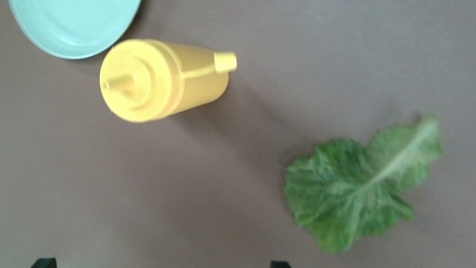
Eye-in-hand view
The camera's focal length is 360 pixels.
* **longest extent of the leaf (inches):** 6
* **width across the leaf (inches):** 4
* **estimated depth of the leaf (inches):** 14
